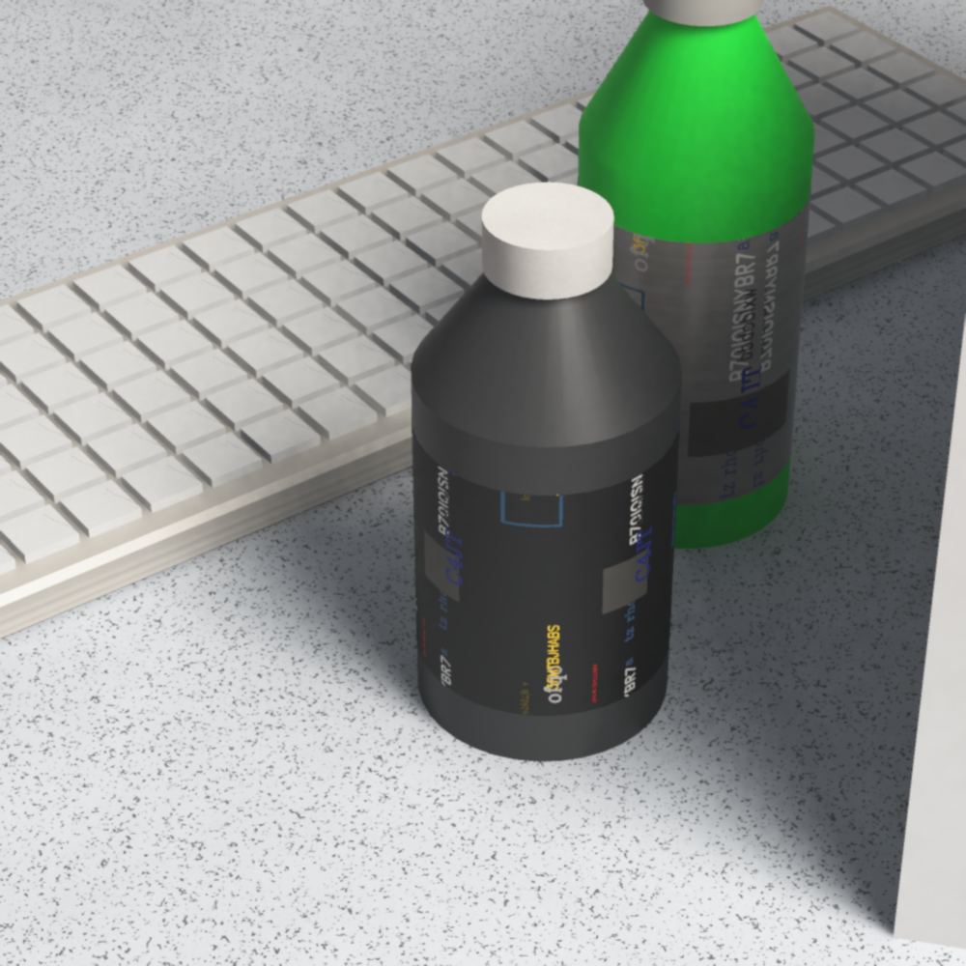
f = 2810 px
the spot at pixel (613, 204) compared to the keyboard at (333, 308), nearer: The spot at pixel (613, 204).
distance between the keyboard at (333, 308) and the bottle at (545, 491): 0.207 m.
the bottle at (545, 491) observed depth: 0.645 m.
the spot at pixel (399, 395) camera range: 0.793 m.
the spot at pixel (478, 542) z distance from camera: 0.659 m.
